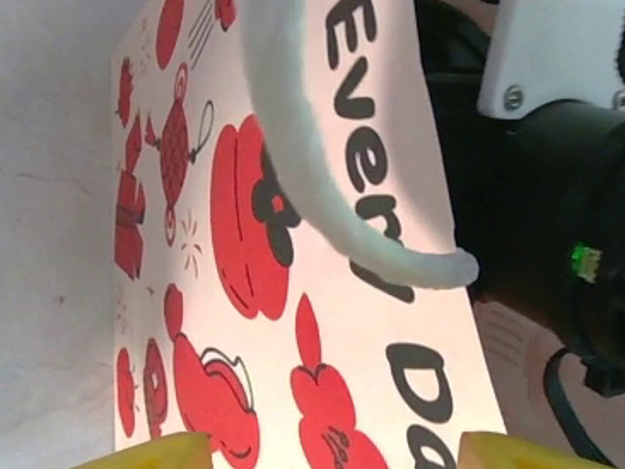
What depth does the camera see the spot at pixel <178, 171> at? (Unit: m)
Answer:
0.236 m
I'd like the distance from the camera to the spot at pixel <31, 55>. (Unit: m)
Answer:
0.338 m
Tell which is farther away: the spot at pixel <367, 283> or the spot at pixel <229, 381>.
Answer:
the spot at pixel <229, 381>
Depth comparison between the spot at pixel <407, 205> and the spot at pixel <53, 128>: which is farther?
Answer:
the spot at pixel <53, 128>
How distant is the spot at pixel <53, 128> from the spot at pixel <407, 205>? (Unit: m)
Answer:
0.258 m
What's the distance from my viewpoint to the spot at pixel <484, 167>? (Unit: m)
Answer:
0.163 m
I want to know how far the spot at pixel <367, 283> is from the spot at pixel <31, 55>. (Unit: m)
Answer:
0.267 m
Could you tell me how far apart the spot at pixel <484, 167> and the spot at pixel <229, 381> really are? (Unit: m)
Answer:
0.102 m
